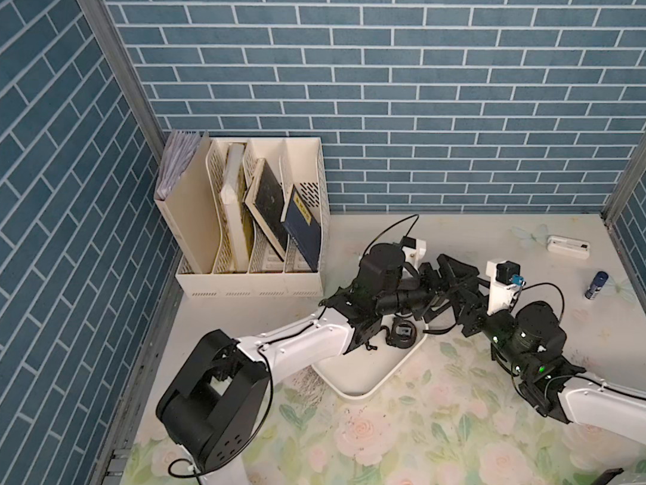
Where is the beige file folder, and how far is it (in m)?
(184, 193), 0.878 m
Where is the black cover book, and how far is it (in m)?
(264, 200), 1.013 m
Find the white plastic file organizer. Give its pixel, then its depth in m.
(272, 203), 1.044 m
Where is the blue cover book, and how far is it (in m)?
(304, 231), 1.051 m
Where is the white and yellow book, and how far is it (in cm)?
(233, 194), 89.6 cm
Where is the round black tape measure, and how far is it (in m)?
(401, 333), 0.958 m
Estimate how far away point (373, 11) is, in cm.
85.7
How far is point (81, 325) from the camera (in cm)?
81.6
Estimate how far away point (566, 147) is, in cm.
111.0
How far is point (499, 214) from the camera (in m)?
1.273
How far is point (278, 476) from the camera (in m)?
0.809
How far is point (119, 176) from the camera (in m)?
0.934
